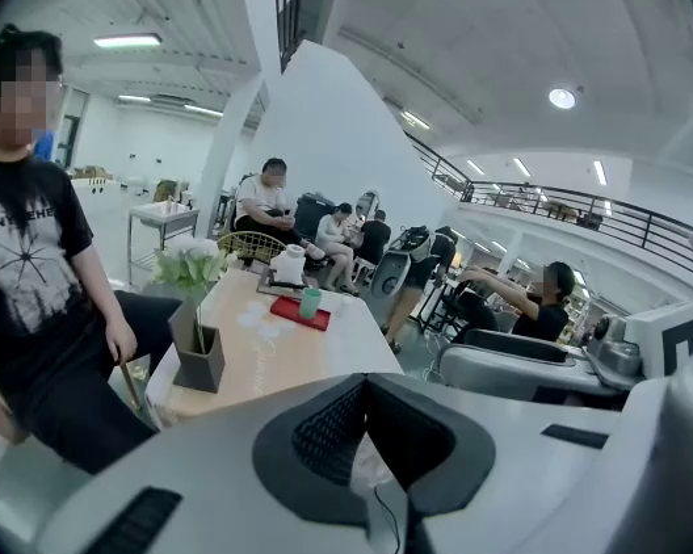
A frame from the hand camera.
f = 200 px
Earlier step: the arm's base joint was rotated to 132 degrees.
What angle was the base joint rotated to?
The base joint was rotated to 132 degrees.

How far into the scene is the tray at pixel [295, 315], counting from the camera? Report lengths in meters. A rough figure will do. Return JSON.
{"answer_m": 0.6}

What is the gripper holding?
Nothing

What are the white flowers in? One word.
Vase

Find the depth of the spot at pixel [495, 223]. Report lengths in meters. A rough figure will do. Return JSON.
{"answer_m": 4.2}

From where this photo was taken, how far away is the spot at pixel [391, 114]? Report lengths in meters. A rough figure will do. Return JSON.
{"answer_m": 3.1}

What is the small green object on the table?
It is a green cup.

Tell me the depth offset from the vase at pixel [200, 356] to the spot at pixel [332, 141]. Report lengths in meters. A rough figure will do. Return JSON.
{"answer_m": 2.7}

